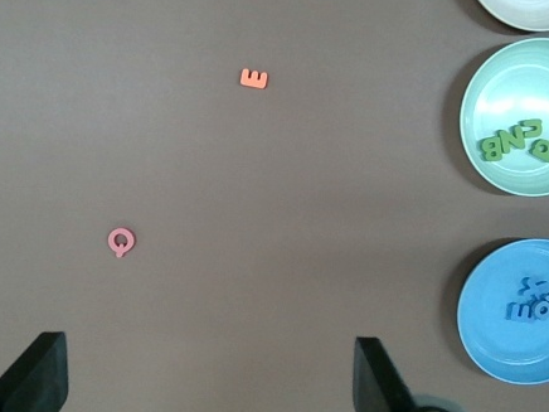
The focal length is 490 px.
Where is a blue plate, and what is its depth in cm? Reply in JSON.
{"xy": [533, 310], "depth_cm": 65.0}
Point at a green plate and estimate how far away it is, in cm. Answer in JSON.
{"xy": [538, 119], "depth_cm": 62.4}
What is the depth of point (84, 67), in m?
0.614
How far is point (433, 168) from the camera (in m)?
0.637
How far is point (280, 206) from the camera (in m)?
0.637
